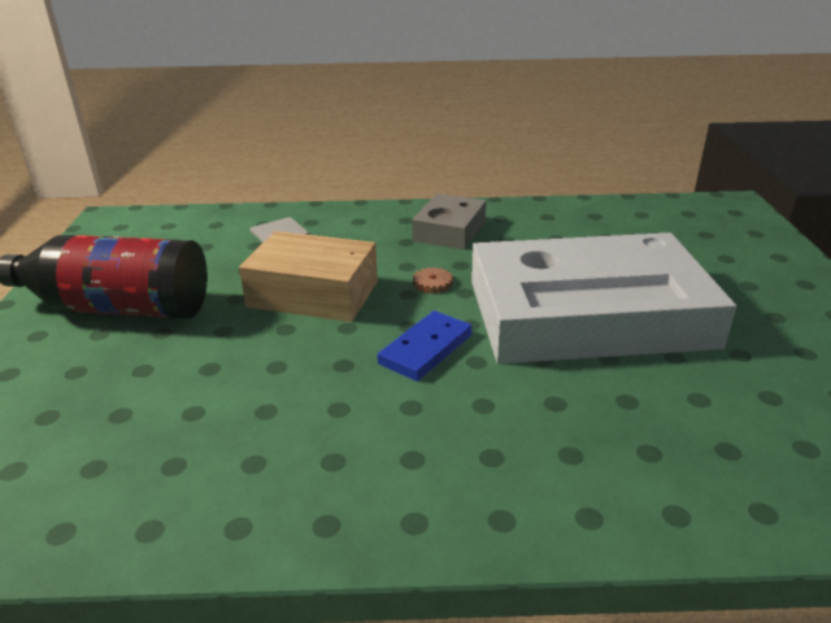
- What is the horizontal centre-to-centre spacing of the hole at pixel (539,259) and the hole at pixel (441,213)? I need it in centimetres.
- about 16 centimeters
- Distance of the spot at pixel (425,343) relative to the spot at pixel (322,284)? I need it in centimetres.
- about 11 centimeters
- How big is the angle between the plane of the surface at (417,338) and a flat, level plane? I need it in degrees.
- about 0°
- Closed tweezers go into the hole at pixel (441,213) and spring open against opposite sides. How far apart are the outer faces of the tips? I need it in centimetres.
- about 3 centimeters
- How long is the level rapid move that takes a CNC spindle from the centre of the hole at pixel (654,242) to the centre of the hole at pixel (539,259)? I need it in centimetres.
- about 12 centimeters
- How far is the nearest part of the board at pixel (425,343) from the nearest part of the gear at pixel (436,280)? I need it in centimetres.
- about 4 centimeters
